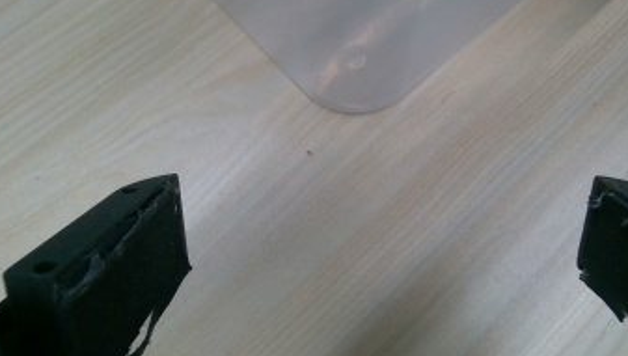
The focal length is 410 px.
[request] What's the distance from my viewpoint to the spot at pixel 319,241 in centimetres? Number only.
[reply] 15.8
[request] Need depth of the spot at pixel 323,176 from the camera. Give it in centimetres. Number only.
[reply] 16.6
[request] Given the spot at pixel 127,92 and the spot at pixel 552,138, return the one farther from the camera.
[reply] spot at pixel 127,92
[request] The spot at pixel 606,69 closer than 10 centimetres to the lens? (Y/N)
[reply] N
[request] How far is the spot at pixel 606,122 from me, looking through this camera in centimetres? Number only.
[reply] 15.9
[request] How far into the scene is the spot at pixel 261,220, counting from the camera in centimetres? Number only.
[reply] 16.3
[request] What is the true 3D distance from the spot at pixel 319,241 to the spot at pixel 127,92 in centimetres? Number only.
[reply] 11.2
